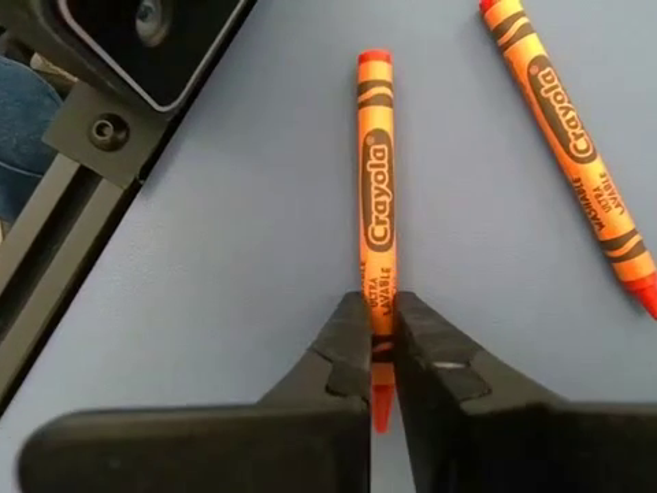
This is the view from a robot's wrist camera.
I'd like the distance from the camera to point (299, 81). I need it in meters.

Approx. 0.115 metres

how far away is point (482, 338) from point (587, 297)
I need it in meters.

Approx. 0.030 metres

Can you tell how far point (179, 286) is from the camera in meters?

Approx. 0.113 metres

Is point (107, 399) more than 0.22 metres from where the picture was taken? Answer yes or no.

No

Tell me the distance from the viewpoint to point (600, 315). I need it in meters.

Approx. 0.115 metres

